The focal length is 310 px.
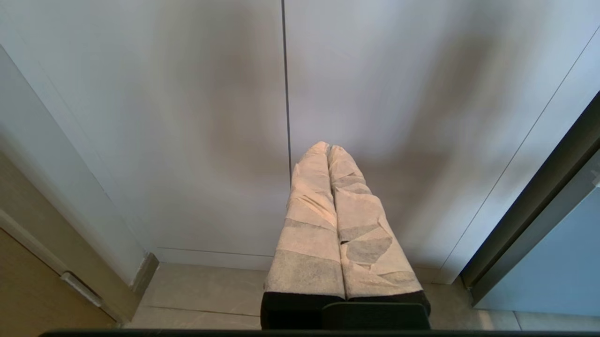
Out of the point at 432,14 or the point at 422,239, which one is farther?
the point at 422,239

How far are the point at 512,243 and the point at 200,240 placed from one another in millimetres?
916

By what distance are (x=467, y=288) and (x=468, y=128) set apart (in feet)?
2.338

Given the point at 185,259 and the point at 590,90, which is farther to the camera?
the point at 185,259

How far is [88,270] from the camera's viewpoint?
0.751m

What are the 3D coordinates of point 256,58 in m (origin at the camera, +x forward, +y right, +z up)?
(0.516, -0.072, 0.190)

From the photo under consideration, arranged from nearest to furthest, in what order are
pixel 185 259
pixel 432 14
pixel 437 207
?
pixel 432 14 → pixel 437 207 → pixel 185 259

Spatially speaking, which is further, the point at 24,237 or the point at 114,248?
the point at 114,248

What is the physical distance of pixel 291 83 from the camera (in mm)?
546

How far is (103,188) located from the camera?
0.791m

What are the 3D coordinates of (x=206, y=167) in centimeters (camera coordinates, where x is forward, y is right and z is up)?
(72.0, -22.0, 0.6)

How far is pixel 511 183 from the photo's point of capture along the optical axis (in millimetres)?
685

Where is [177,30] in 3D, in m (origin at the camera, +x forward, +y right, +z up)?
(0.485, -0.195, 0.225)

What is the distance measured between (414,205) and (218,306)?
732 millimetres

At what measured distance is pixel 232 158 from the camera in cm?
69.5

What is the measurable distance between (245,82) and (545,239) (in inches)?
29.38

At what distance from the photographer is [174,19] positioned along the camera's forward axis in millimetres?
473

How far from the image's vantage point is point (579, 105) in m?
0.537

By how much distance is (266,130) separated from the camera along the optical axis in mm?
629

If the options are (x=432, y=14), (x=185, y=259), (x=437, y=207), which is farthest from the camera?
(x=185, y=259)

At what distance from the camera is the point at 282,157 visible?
0.684m

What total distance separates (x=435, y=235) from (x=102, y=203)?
914 millimetres

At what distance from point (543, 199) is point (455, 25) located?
48.7 centimetres
